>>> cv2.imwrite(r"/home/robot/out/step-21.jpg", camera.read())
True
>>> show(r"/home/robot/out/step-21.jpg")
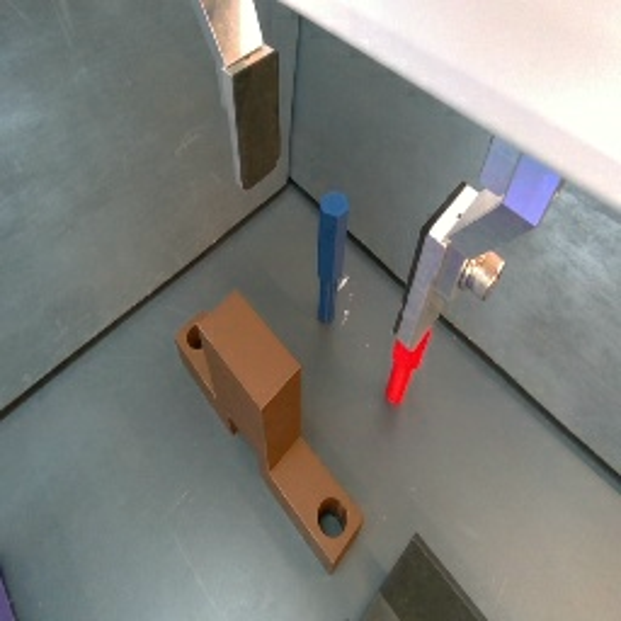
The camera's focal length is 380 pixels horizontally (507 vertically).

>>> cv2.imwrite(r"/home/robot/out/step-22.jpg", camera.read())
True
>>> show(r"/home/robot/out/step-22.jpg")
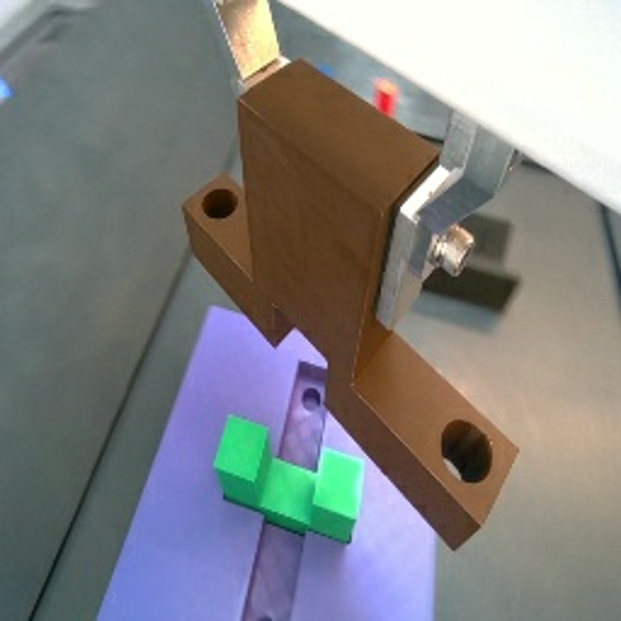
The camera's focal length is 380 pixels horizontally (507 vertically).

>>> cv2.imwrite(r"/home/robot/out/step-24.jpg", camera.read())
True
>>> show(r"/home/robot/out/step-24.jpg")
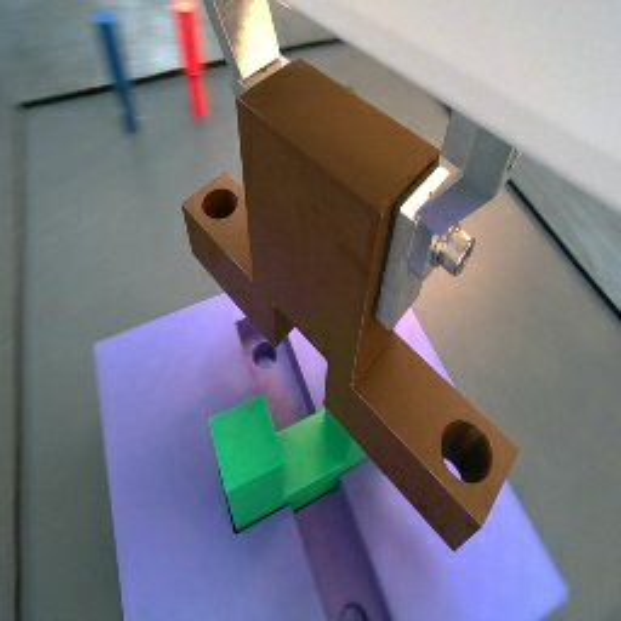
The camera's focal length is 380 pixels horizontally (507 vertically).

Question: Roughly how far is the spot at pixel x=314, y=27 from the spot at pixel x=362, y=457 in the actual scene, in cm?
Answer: 53 cm

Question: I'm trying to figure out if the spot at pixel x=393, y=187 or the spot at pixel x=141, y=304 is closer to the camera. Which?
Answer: The spot at pixel x=393, y=187

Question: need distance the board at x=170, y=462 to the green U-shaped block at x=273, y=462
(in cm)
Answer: 9 cm

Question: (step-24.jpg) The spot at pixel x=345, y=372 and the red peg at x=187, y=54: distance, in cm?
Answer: 40 cm

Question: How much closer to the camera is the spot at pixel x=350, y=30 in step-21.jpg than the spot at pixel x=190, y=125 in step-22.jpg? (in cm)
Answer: 43 cm

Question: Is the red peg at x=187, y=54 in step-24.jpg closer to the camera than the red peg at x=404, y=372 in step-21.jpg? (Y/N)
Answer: N

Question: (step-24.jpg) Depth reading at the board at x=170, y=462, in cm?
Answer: 24 cm

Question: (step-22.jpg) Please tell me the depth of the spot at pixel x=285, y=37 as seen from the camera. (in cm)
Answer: 62 cm

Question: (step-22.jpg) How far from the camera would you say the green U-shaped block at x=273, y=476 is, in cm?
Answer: 30 cm

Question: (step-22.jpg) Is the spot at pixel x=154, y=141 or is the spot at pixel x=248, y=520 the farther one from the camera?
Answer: The spot at pixel x=154, y=141

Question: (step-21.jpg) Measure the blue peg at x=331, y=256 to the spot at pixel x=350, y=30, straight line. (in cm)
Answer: 22 cm

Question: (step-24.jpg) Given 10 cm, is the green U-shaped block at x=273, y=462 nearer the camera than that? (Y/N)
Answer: N

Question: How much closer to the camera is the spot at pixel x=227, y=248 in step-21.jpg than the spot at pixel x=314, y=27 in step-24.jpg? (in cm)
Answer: 19 cm

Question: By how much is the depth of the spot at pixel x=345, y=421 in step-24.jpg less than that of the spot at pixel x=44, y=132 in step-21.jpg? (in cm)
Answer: 13 cm

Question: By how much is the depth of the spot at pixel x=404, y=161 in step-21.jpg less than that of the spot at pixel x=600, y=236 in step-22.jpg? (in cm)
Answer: 17 cm

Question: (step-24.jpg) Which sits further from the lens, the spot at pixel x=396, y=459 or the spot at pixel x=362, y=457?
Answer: The spot at pixel x=362, y=457

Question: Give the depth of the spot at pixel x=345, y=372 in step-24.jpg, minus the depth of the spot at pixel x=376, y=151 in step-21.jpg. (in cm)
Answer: -20 cm

